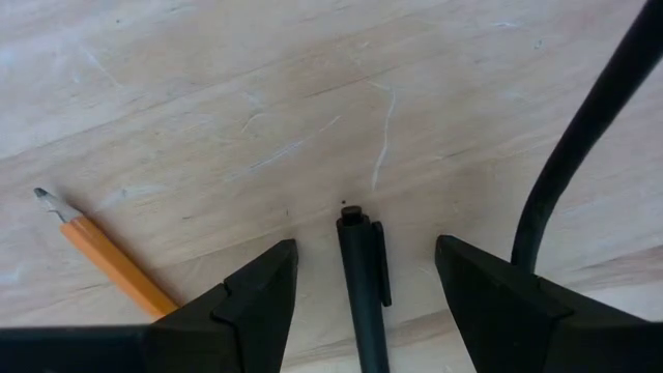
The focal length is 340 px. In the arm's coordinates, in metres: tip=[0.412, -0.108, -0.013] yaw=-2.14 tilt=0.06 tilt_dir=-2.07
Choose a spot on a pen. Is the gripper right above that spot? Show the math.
Pen: at (362, 290)
Going straight down, the gripper lands at: (365, 248)
Gap right in the image ≈ -0.003 m
Gap up in the image ≈ -0.005 m
Image right, in the arm's axes = (cos(yaw), sin(yaw)) = (cos(-2.14), sin(-2.14)) = (-0.539, -0.842)
Image up, in the arm's axes = (-sin(yaw), cos(yaw)) = (0.842, -0.539)
Move = gap right × image right + gap up × image up = -0.003 × (-0.539, -0.842) + (-0.005) × (0.842, -0.539) = (-0.003, 0.005) m
Goal = tip + move = (0.412, -0.108) + (-0.003, 0.005) = (0.409, -0.103) m
Distance to move = √((-0.003)² + 0.005²) = 0.006 m
Lined up (within 0.02 m)? 0.006 < 0.02, so yes
